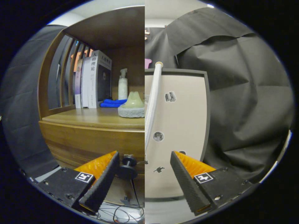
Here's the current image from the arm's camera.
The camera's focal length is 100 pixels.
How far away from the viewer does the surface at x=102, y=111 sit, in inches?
10.2 in.
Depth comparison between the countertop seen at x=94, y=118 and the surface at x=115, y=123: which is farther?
The countertop seen at x=94, y=118.
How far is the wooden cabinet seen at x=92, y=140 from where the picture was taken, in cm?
14.3 cm.
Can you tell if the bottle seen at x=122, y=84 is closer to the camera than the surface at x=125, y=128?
Nope.
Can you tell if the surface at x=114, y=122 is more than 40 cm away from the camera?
Nope.
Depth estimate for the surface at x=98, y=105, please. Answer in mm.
343 mm.
